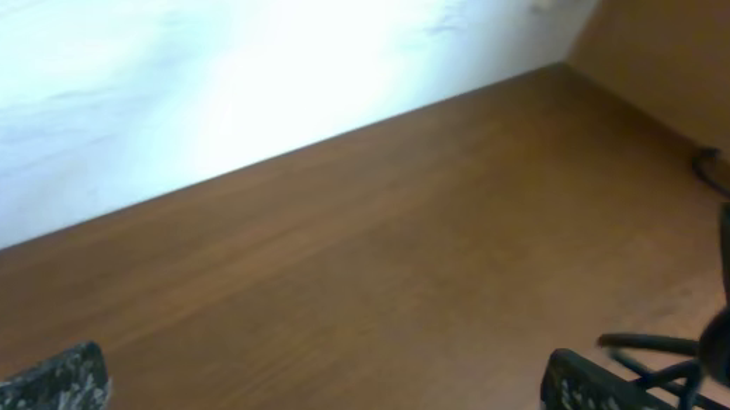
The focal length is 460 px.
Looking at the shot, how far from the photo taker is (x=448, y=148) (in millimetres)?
674

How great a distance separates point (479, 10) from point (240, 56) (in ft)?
1.230

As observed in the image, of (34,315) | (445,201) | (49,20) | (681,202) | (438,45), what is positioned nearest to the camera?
(49,20)

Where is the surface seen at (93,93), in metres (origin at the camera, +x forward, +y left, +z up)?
(0.367, 0.229, 0.094)

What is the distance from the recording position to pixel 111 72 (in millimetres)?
366

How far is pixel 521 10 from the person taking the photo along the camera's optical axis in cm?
73.0

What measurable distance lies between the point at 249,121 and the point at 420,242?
0.784 feet

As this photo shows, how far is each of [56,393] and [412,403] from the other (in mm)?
367

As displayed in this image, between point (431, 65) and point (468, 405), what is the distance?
46.0cm

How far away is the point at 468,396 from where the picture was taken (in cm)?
41.5

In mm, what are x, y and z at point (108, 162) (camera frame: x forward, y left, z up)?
(422, 247, 41)

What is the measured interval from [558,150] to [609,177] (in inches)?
3.30

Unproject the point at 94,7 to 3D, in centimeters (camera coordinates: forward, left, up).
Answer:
(32.6, 20.2, 14.7)

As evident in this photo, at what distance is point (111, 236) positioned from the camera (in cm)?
44.1

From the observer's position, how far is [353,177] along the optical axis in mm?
581

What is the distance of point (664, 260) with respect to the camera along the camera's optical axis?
60.7 cm

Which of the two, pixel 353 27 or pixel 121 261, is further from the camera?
pixel 353 27

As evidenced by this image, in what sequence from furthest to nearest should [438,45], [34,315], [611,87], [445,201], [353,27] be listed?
[611,87] > [438,45] > [445,201] > [353,27] > [34,315]

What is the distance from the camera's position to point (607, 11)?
89.6 cm

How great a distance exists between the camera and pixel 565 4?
80.5cm

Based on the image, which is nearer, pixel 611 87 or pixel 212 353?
pixel 212 353

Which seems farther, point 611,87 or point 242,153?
point 611,87

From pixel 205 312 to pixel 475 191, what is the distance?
37.7 cm
